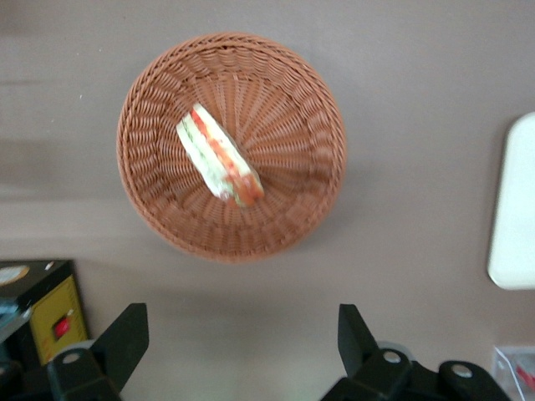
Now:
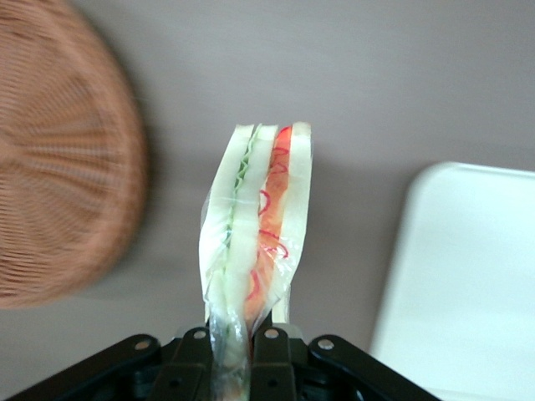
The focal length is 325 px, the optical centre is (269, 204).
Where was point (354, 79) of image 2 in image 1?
[460, 71]
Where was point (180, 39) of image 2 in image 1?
[346, 64]
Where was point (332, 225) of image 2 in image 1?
[452, 169]
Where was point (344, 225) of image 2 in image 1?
[461, 167]
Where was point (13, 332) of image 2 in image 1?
[229, 289]
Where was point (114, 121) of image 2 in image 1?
[328, 121]
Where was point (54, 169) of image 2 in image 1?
[268, 162]
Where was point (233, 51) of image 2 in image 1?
[381, 66]
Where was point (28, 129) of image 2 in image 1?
[250, 139]
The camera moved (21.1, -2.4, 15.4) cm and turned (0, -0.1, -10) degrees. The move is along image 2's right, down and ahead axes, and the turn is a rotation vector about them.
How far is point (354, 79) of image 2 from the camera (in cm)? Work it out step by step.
In image 1: (460, 71)
Lens distortion: small
Corrected for the turn = (460, 71) rotated by (0, 0.1, 10) degrees = (481, 106)
Parallax in x = 481 - 354 = 127 px
Pixels from centre = 481 - 269 = 212 px
Depth = (focal length * move right - pixels from centre * move ahead) / parallax = (325 * 21.1 - 212 * 15.4) / 127 = (6857.5 - 3264.8) / 127 = 3592.7 / 127 = 28.3 cm
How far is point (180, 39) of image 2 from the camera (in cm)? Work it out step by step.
In image 1: (346, 64)
Lens distortion: small
Corrected for the turn = (346, 64) rotated by (0, 0.1, 10) degrees = (370, 79)
Parallax in x = 370 - 180 = 190 px
Pixels from centre = 370 - 269 = 101 px
Depth = (focal length * move right - pixels from centre * move ahead) / parallax = (325 * 21.1 - 101 * 15.4) / 190 = (6857.5 - 1555.4) / 190 = 5302.1 / 190 = 27.9 cm
